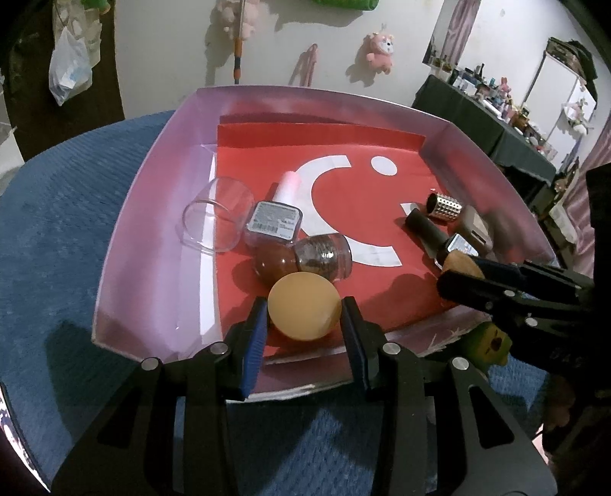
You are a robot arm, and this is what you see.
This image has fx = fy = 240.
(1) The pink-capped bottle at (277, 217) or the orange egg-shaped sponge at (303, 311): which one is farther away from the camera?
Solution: Farther: the pink-capped bottle
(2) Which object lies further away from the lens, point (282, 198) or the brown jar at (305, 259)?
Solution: That would be point (282, 198).
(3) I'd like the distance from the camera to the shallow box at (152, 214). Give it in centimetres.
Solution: That's 11 cm.
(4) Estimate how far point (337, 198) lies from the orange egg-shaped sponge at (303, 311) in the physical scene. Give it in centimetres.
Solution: ~12 cm
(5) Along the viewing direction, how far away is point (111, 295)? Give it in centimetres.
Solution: 6 cm from the camera.
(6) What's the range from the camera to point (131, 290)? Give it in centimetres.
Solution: 8 cm or so.
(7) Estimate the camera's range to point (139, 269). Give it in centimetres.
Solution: Around 9 cm.
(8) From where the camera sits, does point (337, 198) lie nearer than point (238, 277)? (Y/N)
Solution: N
